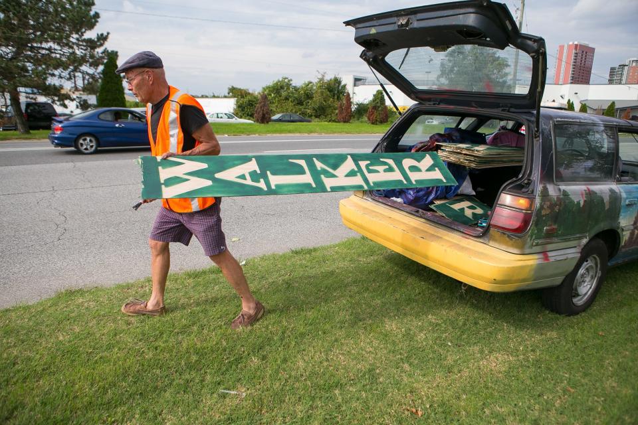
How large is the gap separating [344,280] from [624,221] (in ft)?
7.67

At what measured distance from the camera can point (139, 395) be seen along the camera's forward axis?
2410mm

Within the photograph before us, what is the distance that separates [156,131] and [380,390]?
7.05ft

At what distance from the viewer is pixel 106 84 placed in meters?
19.7

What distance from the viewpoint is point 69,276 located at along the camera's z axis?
3988 millimetres

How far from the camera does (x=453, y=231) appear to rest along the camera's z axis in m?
3.28

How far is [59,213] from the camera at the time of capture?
5.89 meters

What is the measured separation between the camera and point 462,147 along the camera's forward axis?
3.65 meters

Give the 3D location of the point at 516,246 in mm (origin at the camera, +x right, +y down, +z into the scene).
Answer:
(1319, 229, 2904)

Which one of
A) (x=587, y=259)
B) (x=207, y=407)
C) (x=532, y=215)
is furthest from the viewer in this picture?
(x=587, y=259)

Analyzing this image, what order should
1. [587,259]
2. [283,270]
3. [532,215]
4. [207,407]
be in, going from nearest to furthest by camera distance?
[207,407] → [532,215] → [587,259] → [283,270]

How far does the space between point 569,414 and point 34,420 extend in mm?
2826

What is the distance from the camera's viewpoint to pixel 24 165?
933 centimetres

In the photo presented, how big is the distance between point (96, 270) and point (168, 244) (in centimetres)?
151

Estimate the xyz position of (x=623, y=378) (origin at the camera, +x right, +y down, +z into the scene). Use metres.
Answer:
(1.87, 1.02, 2.66)

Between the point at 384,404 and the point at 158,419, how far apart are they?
121 centimetres

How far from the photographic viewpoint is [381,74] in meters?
4.10

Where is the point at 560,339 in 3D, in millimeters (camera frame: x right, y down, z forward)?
(1718, 905, 3086)

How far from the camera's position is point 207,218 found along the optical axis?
2887 mm

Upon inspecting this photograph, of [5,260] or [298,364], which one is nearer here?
[298,364]

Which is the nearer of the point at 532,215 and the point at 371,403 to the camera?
the point at 371,403

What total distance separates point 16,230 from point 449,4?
208 inches

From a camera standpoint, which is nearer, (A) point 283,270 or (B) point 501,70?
(B) point 501,70
